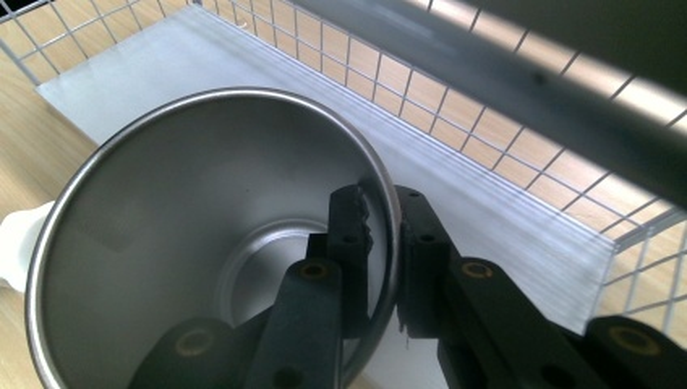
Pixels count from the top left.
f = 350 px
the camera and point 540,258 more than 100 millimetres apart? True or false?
true
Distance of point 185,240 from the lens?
approx. 16.2 centimetres
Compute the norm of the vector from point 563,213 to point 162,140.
approx. 23.2 centimetres
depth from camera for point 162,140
approx. 12.8 centimetres
